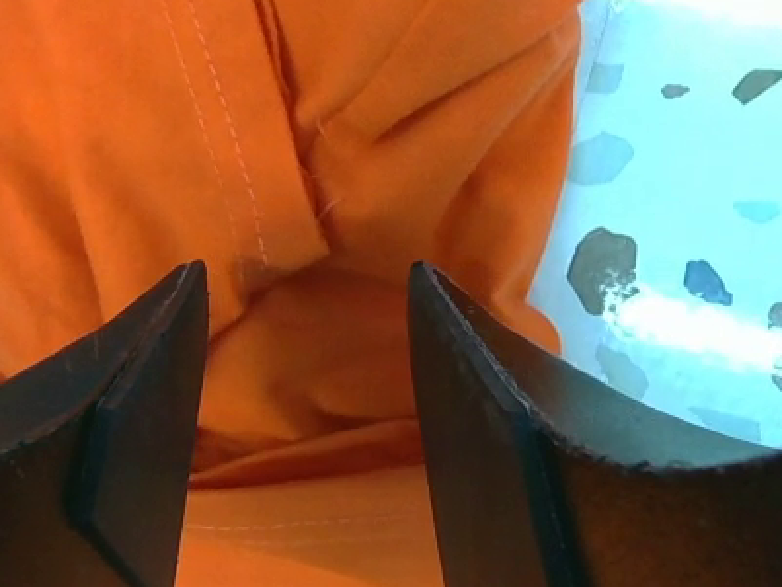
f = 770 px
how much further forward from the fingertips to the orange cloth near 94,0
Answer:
5.3 cm
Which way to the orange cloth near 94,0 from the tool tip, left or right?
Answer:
left
